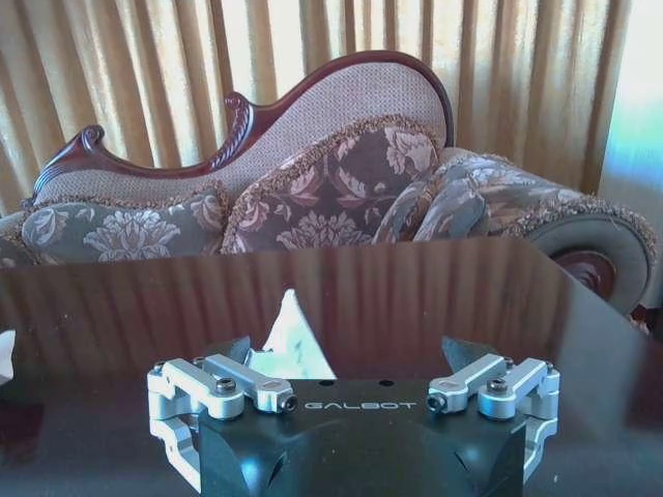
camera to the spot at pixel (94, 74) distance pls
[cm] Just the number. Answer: 193.5
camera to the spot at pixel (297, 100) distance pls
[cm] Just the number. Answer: 150.2
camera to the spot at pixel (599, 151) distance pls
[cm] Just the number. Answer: 207.6
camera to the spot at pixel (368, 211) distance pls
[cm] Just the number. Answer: 131.6
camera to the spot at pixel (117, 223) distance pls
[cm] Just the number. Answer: 137.2
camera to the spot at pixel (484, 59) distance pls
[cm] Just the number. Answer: 196.7
